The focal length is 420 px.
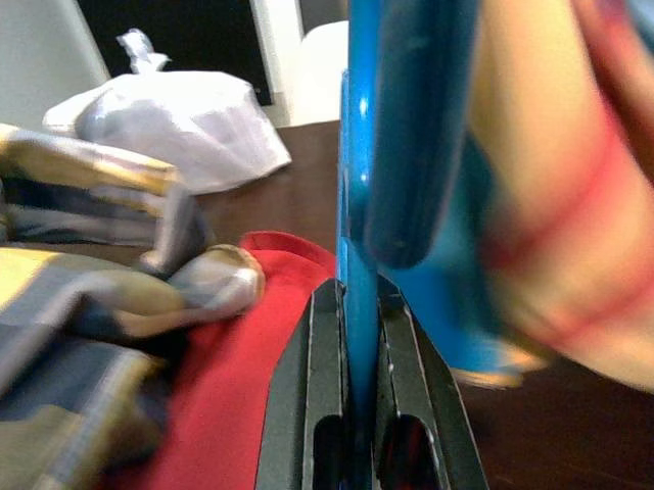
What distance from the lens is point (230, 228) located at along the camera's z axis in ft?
1.50

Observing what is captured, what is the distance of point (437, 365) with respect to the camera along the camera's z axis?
0.241 feet

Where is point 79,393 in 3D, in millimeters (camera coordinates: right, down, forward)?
(-103, 63, 174)

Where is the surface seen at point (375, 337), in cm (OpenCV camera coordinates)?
(0.9, 1.7, 7.6)

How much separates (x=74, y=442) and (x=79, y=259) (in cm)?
9.8

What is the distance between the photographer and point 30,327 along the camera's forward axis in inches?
7.24

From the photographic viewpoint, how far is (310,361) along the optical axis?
0.07 m

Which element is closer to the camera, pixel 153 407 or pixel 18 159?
pixel 153 407

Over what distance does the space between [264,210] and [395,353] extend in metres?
0.42

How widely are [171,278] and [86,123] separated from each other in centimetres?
22.8

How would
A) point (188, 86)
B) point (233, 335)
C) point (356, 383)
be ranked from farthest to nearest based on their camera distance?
point (188, 86) → point (233, 335) → point (356, 383)

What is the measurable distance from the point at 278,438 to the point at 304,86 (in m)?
1.12

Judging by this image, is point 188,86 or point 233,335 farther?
point 188,86

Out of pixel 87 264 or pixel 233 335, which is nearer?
pixel 87 264

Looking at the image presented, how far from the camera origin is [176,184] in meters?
0.32

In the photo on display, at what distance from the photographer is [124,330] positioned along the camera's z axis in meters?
0.23

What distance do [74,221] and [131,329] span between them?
16.6 cm

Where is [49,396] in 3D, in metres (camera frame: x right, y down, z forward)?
(-0.112, 0.062, 0.170)

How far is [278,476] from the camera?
0.06 meters

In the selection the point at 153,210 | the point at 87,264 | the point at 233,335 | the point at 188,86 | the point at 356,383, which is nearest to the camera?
the point at 356,383

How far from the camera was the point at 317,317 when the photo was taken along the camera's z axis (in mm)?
82

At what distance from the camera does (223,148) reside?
486 millimetres
